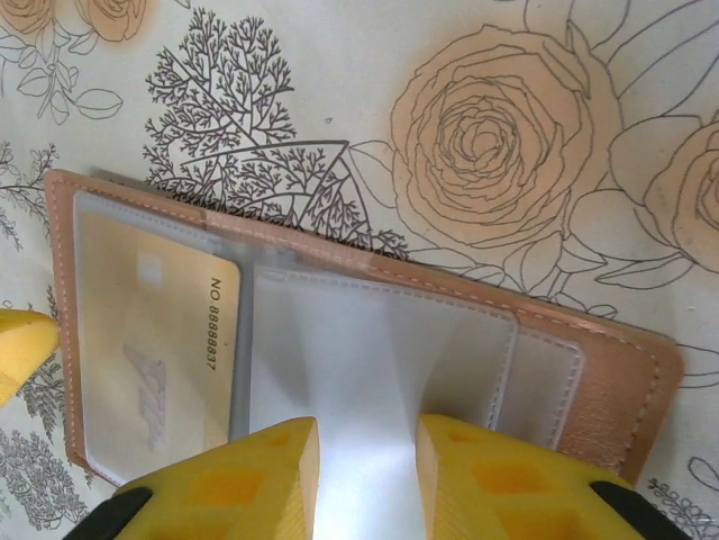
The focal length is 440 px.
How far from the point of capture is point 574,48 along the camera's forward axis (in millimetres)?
71

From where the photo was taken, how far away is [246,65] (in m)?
0.100

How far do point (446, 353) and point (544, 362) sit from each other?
0.059 ft

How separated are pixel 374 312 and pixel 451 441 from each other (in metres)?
0.029

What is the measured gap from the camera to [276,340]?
0.334 ft

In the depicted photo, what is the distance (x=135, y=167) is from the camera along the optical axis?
0.123 meters

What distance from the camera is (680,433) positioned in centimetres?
7.6

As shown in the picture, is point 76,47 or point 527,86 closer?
point 527,86

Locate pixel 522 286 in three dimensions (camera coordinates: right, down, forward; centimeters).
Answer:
(3.0, 0.3, 8.3)

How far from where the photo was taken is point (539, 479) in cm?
6.7

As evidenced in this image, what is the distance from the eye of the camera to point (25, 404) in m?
0.185

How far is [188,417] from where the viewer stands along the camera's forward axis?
119 mm

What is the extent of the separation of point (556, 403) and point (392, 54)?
7.3 centimetres

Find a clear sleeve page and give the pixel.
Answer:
(370,360)

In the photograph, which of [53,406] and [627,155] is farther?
[53,406]

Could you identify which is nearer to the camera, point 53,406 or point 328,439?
point 328,439

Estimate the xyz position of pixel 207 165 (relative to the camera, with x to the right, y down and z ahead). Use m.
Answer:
(-0.040, -0.026, 0.111)

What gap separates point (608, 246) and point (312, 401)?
6.9 centimetres
